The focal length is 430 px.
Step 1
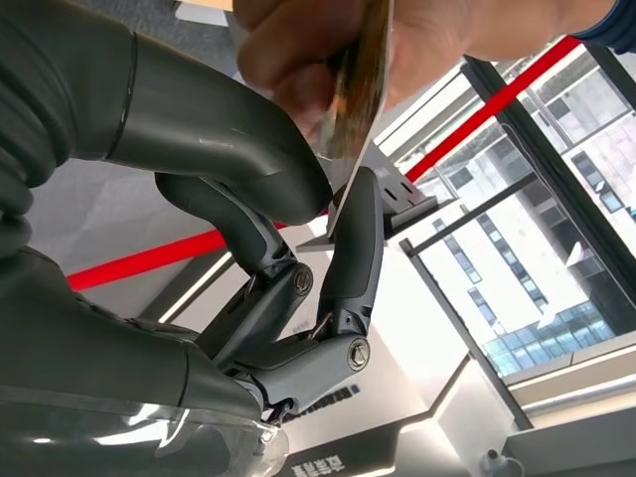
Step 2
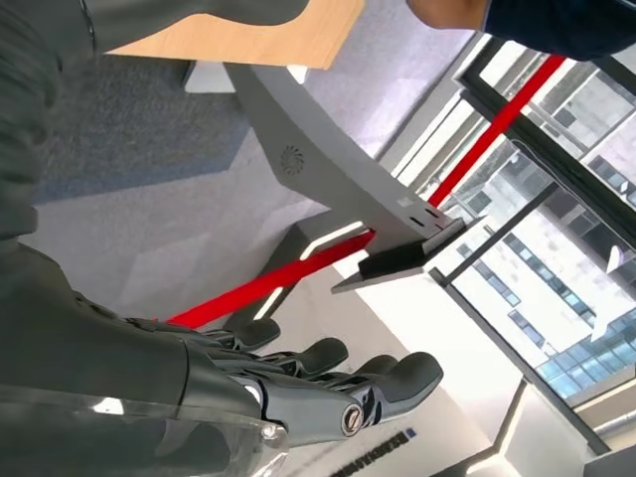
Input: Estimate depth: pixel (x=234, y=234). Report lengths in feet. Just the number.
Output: 10.0
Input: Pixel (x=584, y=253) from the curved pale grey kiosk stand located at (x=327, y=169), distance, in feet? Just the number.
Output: 12.1
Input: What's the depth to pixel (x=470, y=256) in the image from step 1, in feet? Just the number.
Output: 15.2
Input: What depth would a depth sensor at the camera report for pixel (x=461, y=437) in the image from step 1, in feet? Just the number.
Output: 11.8
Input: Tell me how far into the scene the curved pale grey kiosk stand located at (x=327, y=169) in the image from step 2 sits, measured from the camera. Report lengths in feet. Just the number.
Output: 4.5
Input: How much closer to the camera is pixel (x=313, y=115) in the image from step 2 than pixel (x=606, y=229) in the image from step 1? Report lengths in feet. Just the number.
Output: 6.7
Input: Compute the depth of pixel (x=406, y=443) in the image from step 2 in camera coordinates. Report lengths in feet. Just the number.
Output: 12.0
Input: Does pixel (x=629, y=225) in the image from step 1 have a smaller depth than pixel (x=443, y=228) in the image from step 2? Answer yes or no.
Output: No.
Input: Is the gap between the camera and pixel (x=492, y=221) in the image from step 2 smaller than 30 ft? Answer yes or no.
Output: Yes.
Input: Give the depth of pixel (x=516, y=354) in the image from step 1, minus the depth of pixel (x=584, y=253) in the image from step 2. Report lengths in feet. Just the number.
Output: 2.1
